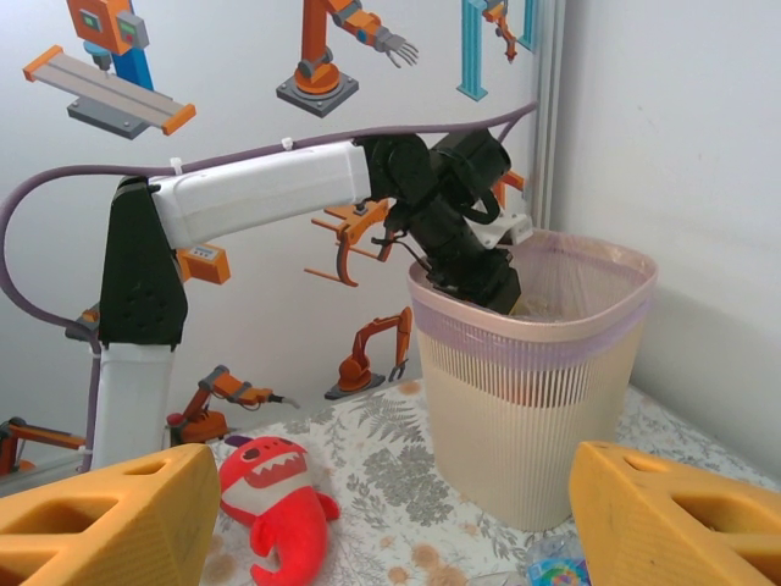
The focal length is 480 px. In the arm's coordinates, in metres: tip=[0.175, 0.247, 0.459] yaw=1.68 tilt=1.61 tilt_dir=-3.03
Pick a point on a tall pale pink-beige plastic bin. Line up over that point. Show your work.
Tall pale pink-beige plastic bin: pixel (532, 385)
Going straight down, the gripper lands: below the image
Gap right in the image ≈ 0.128 m
Gap up in the image ≈ 0.328 m
Image right, in the arm's axes = (cos(yaw), sin(yaw)) = (cos(1.68), sin(1.68)) = (-0.109, 0.994)
Image up, in the arm's axes = (-sin(yaw), cos(yaw)) = (-0.994, -0.109)
Move = gap right * image right + gap up * image up = 0.128 * (-0.109, 0.994) + 0.328 * (-0.994, -0.109) = (-0.340, 0.091) m
Goal = tip + move = (0.175, 0.247) + (-0.340, 0.091) = (-0.165, 0.338) m
Distance to move = sqrt((-0.340)^2 + 0.091^2) = 0.352 m
Lined up already (within 0.02 m)? 0.352 >= 0.02, so no
